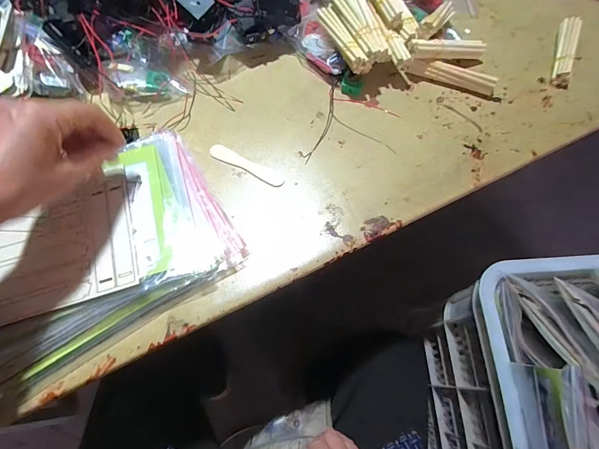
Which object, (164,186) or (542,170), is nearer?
(164,186)

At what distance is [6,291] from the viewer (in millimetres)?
289

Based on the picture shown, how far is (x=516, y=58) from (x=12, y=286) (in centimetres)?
59.7

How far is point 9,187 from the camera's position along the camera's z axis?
22.3 centimetres

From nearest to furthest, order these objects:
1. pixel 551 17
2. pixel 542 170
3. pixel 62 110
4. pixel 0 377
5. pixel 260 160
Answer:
1. pixel 62 110
2. pixel 0 377
3. pixel 260 160
4. pixel 551 17
5. pixel 542 170

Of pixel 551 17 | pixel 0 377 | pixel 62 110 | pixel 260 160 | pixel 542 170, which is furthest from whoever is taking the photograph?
pixel 542 170

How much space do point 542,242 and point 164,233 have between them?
1.20m

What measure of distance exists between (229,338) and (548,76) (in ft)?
2.88

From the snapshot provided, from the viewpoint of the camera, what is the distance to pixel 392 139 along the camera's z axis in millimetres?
394

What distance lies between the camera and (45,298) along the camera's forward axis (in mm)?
287

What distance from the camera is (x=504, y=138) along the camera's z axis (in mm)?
391

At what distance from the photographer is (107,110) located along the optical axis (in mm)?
410

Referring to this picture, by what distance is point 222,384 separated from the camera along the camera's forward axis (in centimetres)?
91.4

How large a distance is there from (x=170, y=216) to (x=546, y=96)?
44.9cm

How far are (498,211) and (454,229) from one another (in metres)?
0.16

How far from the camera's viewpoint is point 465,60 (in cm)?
43.7

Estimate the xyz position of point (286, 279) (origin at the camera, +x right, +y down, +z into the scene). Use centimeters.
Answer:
(-1.2, 5.2, 32.8)

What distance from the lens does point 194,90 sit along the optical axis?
0.42m

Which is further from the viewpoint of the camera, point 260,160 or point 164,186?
point 260,160

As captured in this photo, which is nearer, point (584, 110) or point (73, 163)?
point (73, 163)

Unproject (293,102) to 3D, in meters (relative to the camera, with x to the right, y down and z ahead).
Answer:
(-0.007, -0.146, 0.414)

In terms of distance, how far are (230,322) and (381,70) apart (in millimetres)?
771

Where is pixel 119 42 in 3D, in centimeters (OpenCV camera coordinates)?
(-21.4, -21.6, 40.7)
